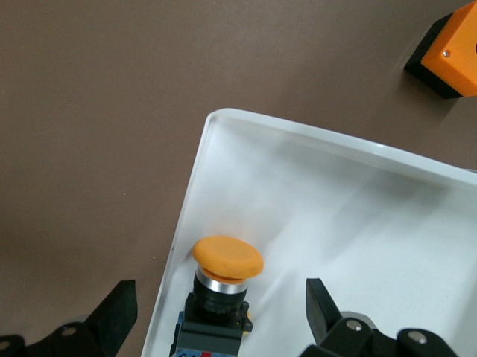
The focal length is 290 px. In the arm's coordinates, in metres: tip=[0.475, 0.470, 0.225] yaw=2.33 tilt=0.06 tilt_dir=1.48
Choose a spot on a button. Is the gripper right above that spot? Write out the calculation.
Button: pixel (223, 280)
Spot straight below the gripper: (221, 284)
Offset right in the image: about 0.002 m
Offset up in the image: about 0.009 m
Image right, in the arm's axes = (cos(yaw), sin(yaw)) = (cos(2.33), sin(2.33)) = (-0.688, 0.725)
Image up, in the arm's axes = (-sin(yaw), cos(yaw)) = (-0.725, -0.688)
Move = offset right * image right + offset up * image up = 0.002 * (-0.688, 0.725) + 0.009 * (-0.725, -0.688) = (-0.008, -0.005) m
Target = tip + move = (0.475, 0.470) + (-0.008, -0.005) = (0.467, 0.465) m
Distance to move = sqrt((-0.008)^2 + (-0.005)^2) = 0.009 m
Lined up (within 0.02 m)? 0.009 < 0.02, so yes
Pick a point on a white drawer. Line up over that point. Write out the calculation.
White drawer: pixel (358, 222)
Spot straight below the gripper: (221, 284)
Offset right in the image: about 0.083 m
Offset up in the image: about 0.030 m
Image right, in the arm's axes = (cos(yaw), sin(yaw)) = (cos(2.33), sin(2.33)) = (-0.688, 0.725)
Image up, in the arm's axes = (-sin(yaw), cos(yaw)) = (-0.725, -0.688)
Move = offset right * image right + offset up * image up = 0.083 * (-0.688, 0.725) + 0.030 * (-0.725, -0.688) = (-0.079, 0.040) m
Target = tip + move = (0.475, 0.470) + (-0.079, 0.040) = (0.396, 0.510) m
Distance to move = sqrt((-0.079)^2 + 0.040^2) = 0.089 m
Lined up before the move (within 0.02 m)? 0.089 >= 0.02, so no
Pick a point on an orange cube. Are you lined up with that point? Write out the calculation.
Orange cube: pixel (450, 55)
Spot straight below the gripper: (221, 284)
Offset right in the image: about 0.253 m
Offset up in the image: about 0.166 m
Image right, in the arm's axes = (cos(yaw), sin(yaw)) = (cos(2.33), sin(2.33)) = (-0.688, 0.725)
Image up, in the arm's axes = (-sin(yaw), cos(yaw)) = (-0.725, -0.688)
Move = offset right * image right + offset up * image up = 0.253 * (-0.688, 0.725) + 0.166 * (-0.725, -0.688) = (-0.294, 0.069) m
Target = tip + move = (0.475, 0.470) + (-0.294, 0.069) = (0.181, 0.539) m
Distance to move = sqrt((-0.294)^2 + 0.069^2) = 0.302 m
Lined up (within 0.02 m)? 0.302 >= 0.02, so no
